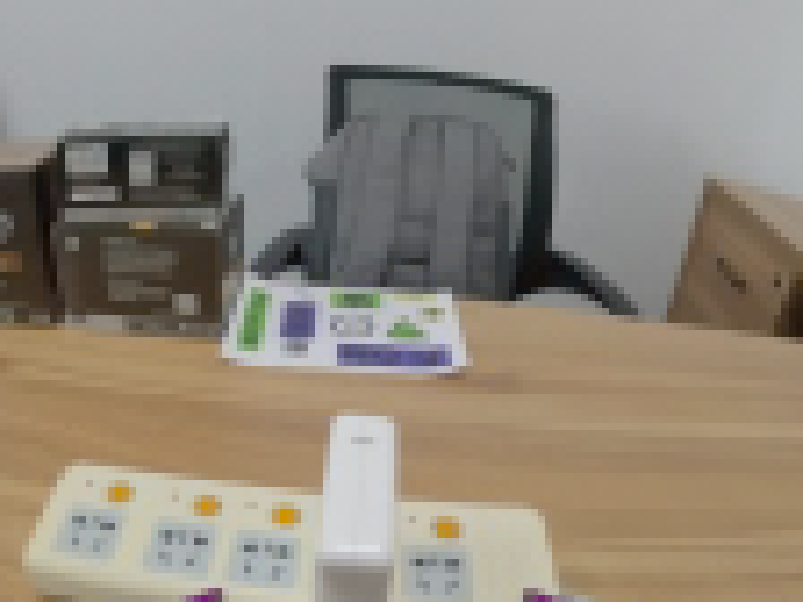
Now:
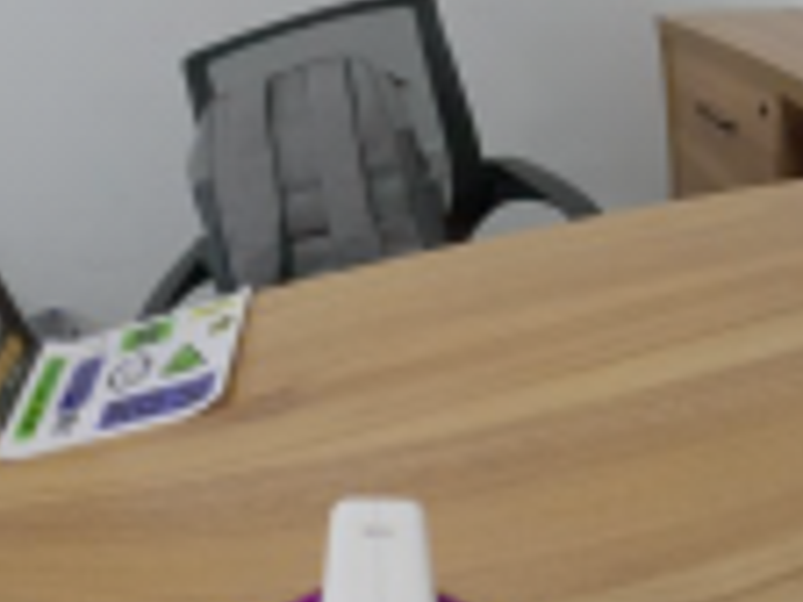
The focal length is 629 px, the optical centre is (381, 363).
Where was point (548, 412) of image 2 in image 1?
[690, 437]
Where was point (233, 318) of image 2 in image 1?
[443, 311]
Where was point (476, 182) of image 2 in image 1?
[535, 263]
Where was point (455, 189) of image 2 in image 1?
[519, 263]
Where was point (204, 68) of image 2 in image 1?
[343, 82]
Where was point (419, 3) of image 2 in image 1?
[540, 102]
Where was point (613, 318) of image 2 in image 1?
[715, 394]
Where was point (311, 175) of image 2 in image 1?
[427, 213]
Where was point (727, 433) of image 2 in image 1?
[785, 473]
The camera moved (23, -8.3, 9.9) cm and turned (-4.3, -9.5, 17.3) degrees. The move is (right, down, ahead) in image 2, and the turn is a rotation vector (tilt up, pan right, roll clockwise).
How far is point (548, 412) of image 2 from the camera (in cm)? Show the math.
Same point in image 1: (690, 437)
Lens distortion: too large to triangulate
Estimated depth ≈ 30.2 cm
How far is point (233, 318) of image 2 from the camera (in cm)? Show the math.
Same point in image 1: (443, 311)
Lens distortion: small
With the camera's turn undone = (443, 311) rotated by (4.3, 9.5, -17.3) degrees = (524, 229)
Shift in x = 524 - 233 = 291 px
Pixels from centre = 524 - 381 = 143 px
Depth = (focal length · move right - pixels from centre · move ahead) / shift = (629 · 23 - 143 · 9.9) / 291 = (14467 - 1415.7) / 291 = 13051.3 / 291 = 44.8 cm
